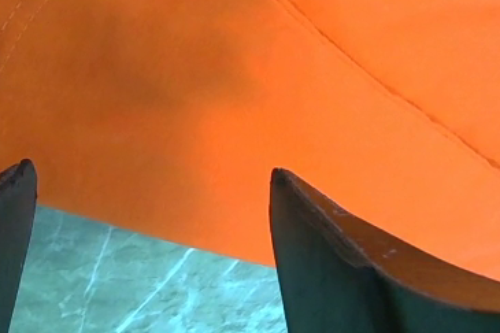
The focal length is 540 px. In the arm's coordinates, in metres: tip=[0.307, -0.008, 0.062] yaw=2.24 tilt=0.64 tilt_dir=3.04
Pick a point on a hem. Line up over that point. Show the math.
Hem: at (147, 210)
Where the gripper would land: (90, 109)
Gap right in the picture ≈ 0.023 m
Gap up in the picture ≈ -0.050 m
Picture right, in the arm's axes = (cos(yaw), sin(yaw)) = (cos(2.24), sin(2.24)) = (-0.620, 0.784)
Picture up, in the arm's axes = (-sin(yaw), cos(yaw)) = (-0.784, -0.620)
Move = gap right × picture right + gap up × picture up = 0.023 × (-0.620, 0.784) + (-0.050) × (-0.784, -0.620) = (0.025, 0.049) m
New position = tip + move = (0.307, -0.008) + (0.025, 0.049) = (0.332, 0.041) m
Distance to move = √(0.025² + 0.049²) = 0.055 m
Lined up already (within 0.02 m)? 0.055 ≥ 0.02, so no
